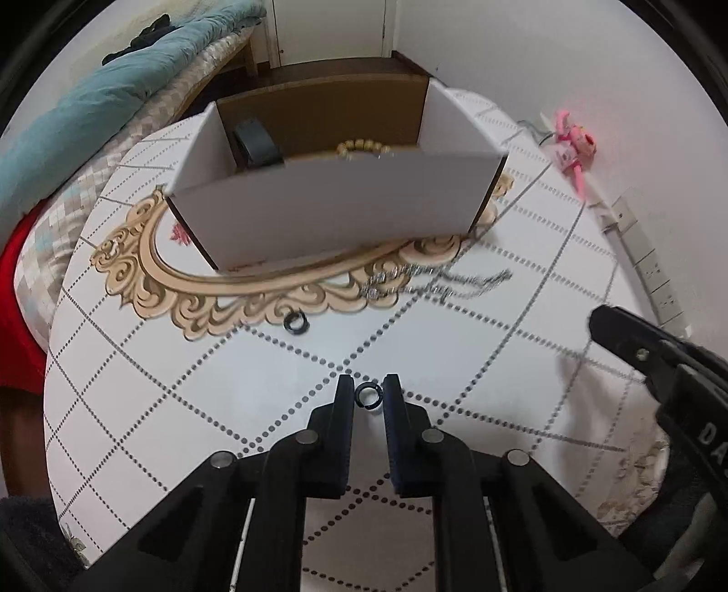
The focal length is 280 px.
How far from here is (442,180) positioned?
0.133 metres

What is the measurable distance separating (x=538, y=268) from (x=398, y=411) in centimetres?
15.5

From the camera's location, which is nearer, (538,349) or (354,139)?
(538,349)

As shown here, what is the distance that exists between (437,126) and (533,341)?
0.172 m

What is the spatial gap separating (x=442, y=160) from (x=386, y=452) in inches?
5.78

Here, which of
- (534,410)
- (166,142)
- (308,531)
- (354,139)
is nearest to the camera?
(308,531)

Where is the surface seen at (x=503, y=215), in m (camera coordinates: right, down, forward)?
(0.108, -0.075, 0.194)

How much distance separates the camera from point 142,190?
0.670ft

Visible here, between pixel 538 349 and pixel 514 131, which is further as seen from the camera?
pixel 514 131

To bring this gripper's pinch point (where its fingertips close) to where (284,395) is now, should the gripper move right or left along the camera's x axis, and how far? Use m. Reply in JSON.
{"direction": "left", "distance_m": 0.042}

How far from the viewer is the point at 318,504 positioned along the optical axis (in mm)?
113

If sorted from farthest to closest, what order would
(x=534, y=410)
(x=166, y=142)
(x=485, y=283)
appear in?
(x=166, y=142)
(x=485, y=283)
(x=534, y=410)

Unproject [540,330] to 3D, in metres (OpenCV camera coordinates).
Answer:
(0.112, 0.014, 0.155)

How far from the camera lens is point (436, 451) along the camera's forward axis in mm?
71

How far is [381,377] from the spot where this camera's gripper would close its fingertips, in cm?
1.3

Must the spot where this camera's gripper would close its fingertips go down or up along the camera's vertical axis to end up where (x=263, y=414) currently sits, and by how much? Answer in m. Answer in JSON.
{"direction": "down", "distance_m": 0.019}

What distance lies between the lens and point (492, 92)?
0.799m

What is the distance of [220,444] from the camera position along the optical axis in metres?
0.122

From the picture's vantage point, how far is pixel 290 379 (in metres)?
0.139

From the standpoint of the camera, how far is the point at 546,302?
0.163 meters

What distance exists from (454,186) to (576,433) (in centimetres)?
16.9

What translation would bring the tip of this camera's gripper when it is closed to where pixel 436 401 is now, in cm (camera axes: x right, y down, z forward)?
(3.7, 1.3, 0.6)

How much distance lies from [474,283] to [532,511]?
142 mm

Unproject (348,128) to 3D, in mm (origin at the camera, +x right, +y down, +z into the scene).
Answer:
(-15, -153, 200)

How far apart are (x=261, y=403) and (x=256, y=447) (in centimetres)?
2.4

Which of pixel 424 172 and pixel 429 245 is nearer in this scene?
pixel 424 172

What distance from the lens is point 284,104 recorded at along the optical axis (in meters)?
0.167
